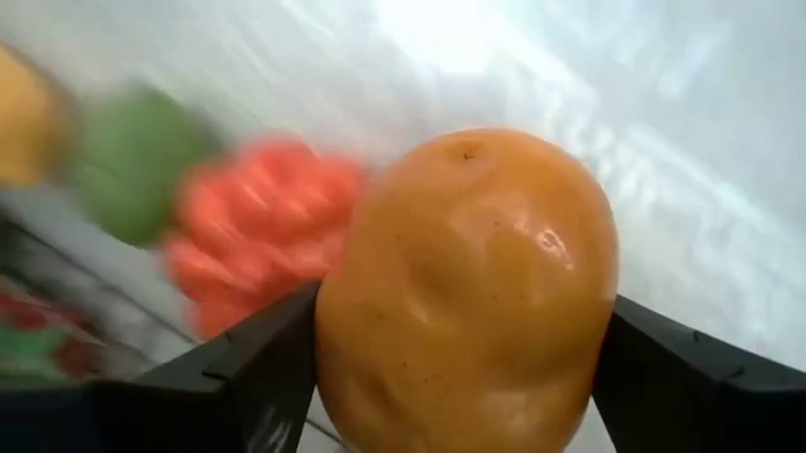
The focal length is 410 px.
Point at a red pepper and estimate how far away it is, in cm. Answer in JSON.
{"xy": [252, 239], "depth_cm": 13.5}
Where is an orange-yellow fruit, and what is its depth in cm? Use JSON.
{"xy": [466, 290], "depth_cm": 7.0}
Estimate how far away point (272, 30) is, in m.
0.173
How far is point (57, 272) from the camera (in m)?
0.215
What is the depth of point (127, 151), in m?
0.152
